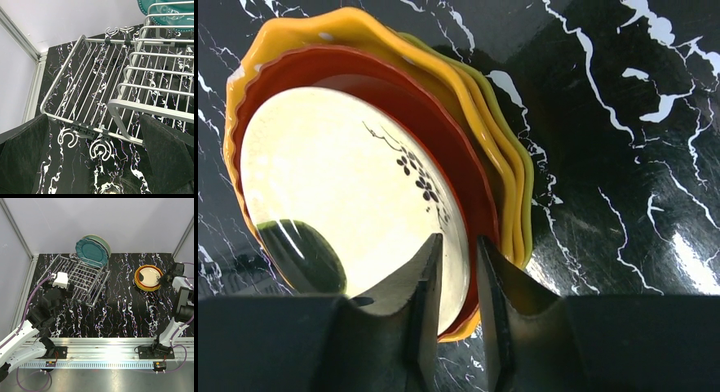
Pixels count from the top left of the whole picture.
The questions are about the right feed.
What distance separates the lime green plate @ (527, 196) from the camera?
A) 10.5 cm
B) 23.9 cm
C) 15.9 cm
C
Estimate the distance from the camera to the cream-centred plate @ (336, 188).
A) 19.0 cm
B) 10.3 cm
A
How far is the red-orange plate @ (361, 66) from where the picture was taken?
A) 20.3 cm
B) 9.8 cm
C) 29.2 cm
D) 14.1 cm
D
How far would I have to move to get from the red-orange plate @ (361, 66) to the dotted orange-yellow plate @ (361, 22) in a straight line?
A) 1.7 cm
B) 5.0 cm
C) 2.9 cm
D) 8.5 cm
A
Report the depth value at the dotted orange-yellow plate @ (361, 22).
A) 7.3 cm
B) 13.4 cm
B
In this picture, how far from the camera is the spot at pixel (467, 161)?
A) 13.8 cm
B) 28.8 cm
A
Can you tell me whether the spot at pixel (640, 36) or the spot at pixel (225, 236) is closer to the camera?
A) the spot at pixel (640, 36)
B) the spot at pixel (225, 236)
A
